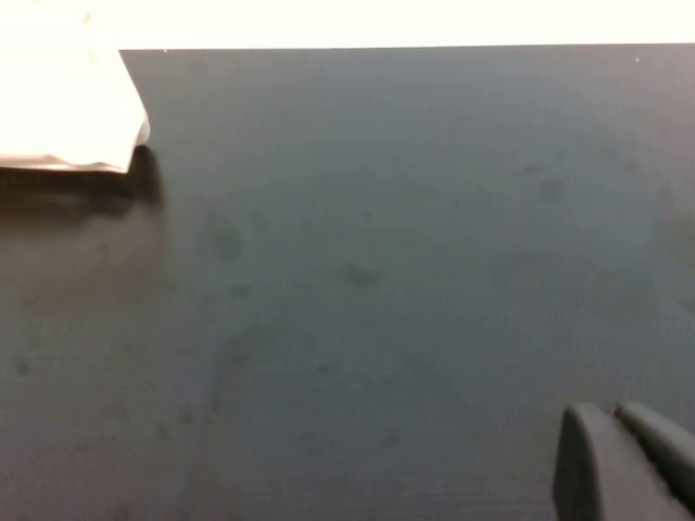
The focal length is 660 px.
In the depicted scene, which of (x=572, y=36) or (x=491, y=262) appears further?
(x=572, y=36)

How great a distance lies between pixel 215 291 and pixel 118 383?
0.226 ft

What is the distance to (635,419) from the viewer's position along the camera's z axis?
0.350ft

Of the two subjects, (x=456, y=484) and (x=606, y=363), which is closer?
(x=456, y=484)

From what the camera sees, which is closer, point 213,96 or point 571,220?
point 571,220

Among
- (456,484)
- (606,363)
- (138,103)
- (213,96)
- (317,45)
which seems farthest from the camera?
(317,45)

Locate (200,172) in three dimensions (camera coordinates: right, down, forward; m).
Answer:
(-0.093, -0.066, 0.424)

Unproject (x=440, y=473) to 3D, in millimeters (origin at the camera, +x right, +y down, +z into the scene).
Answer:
(38, 80, 264)

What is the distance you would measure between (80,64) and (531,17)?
392 mm

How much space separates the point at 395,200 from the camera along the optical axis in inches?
15.86

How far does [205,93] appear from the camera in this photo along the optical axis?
0.50m

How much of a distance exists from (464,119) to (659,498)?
42.2cm

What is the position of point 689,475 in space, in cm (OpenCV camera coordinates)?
(4.7, 2.8, 9.1)

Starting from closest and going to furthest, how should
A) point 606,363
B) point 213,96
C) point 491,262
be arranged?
point 606,363 < point 491,262 < point 213,96

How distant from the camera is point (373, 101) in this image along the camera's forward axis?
0.50 metres

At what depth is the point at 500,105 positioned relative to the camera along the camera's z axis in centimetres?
49.6

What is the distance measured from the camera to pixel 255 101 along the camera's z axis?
49.7 centimetres

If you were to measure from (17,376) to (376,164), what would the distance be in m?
0.24

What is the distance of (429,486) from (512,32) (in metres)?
0.46

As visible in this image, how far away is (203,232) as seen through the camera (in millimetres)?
376

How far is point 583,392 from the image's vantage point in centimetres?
29.5

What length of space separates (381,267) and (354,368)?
72 millimetres

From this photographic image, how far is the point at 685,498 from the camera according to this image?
0.292 ft
